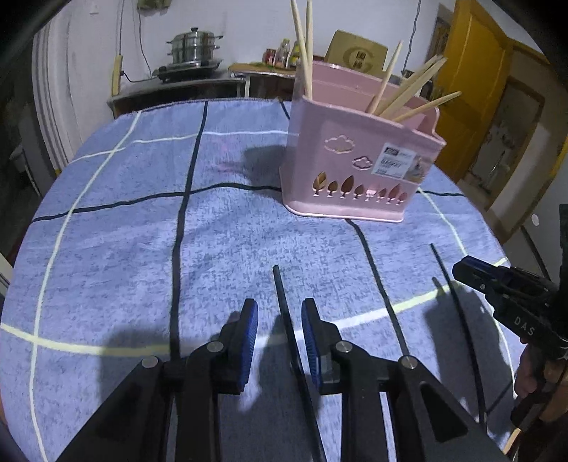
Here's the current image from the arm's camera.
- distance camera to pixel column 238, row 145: 28 centimetres
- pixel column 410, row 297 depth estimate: 17 centimetres
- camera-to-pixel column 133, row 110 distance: 83 centimetres
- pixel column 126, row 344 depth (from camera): 11 centimetres
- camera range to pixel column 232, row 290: 15 centimetres
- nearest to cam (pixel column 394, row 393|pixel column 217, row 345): pixel column 394, row 393
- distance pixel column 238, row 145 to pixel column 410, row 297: 28 centimetres
